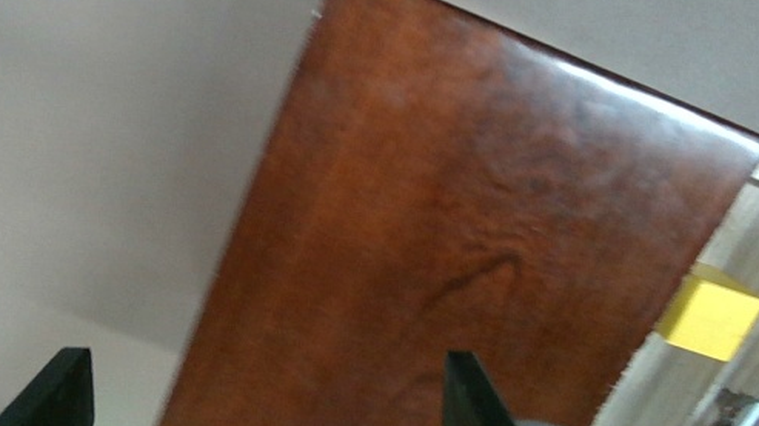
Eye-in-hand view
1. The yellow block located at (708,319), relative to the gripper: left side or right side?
Right.
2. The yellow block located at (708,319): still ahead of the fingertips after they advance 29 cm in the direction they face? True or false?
False.
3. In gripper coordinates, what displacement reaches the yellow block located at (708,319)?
Right 27.9 cm; down 6.7 cm; forward 22.6 cm.
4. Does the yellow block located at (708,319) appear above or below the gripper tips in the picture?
Above.
